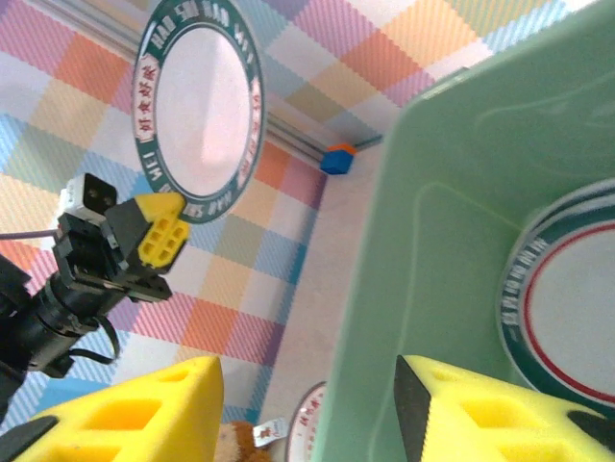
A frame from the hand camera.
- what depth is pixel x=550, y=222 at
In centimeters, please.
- 34.2 centimeters
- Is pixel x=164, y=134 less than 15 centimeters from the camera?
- no
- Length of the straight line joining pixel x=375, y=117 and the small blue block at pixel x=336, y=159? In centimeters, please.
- 11.1 centimeters
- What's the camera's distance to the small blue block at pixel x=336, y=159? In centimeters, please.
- 74.1 centimeters
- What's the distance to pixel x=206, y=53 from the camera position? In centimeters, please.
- 29.4 centimeters
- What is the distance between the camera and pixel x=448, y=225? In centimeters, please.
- 33.4 centimeters
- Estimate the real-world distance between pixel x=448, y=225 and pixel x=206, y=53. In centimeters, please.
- 24.8 centimeters
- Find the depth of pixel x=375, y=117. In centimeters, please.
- 67.2 centimeters
